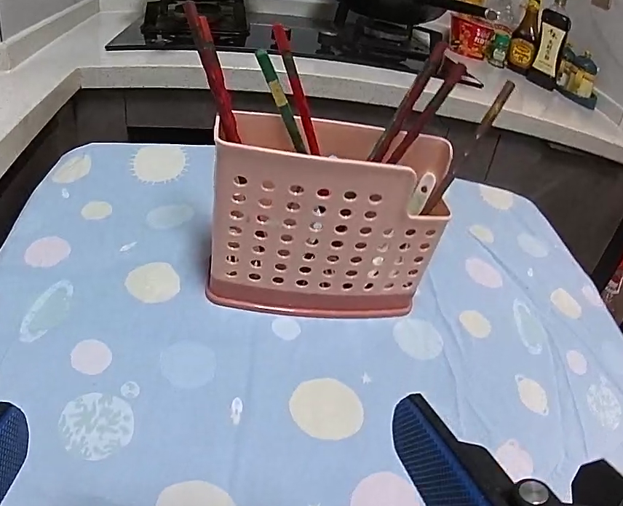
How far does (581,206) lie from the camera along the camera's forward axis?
96.3cm

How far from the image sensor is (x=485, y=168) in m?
0.87

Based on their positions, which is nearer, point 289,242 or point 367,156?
point 289,242

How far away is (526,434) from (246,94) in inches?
25.05

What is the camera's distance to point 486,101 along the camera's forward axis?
0.79 meters

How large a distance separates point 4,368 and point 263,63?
0.906ft

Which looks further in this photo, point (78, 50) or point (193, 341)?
point (78, 50)

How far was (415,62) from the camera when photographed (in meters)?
0.89

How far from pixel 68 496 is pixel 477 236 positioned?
49.0 centimetres

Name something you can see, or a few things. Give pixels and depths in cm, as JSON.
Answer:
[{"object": "blue dotted worktop", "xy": [191, 380], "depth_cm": 30.1}, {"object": "pink perforated plastic utensil holder", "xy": [326, 242], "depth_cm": 33.0}]

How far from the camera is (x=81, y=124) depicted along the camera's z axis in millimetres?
700

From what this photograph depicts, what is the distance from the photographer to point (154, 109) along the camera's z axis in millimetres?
710

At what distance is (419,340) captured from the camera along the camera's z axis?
376mm

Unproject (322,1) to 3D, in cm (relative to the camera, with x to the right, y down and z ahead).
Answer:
(6.5, -70.6, 113.3)

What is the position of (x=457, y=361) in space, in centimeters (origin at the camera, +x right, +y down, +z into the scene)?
(12.9, 9.0, 36.5)

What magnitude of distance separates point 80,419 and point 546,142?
0.95 metres

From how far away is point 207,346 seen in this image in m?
0.33

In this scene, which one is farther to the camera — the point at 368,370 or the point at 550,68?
the point at 550,68
